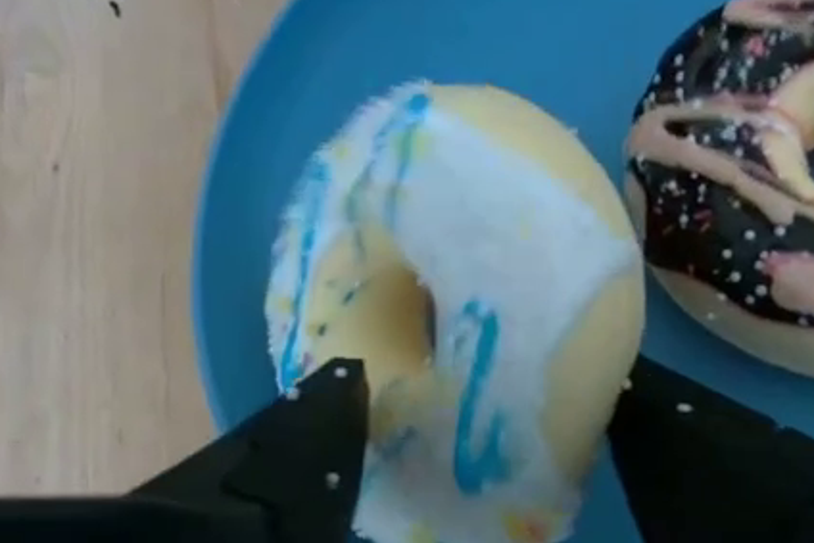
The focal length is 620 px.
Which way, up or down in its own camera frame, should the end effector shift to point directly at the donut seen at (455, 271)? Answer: It has to go up to point at the donut seen at (455, 271).
